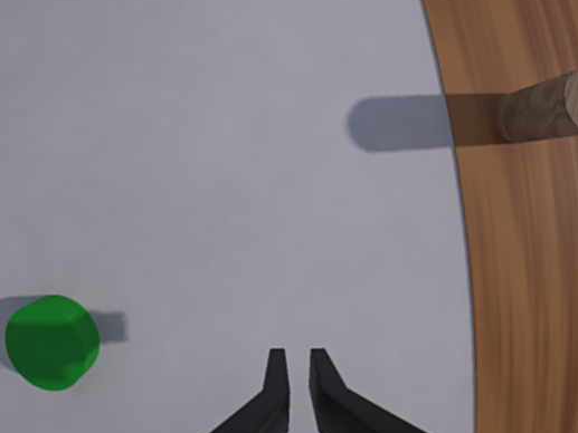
The distance separating the cylinder near (553, 108) and the cap near (51, 342) is roughly 199 mm.
The distance between the lens and the cylinder near (553, 108) is 128 mm.
The camera depth at the spot at pixel (240, 207) is 173 mm.
The photo places the cap near (51, 342) at a depth of 157 mm.
In camera coordinates, the spot at pixel (1, 387) has a depth of 176 mm.
Judging by eye, the spot at pixel (50, 348) is 158 mm from the camera.
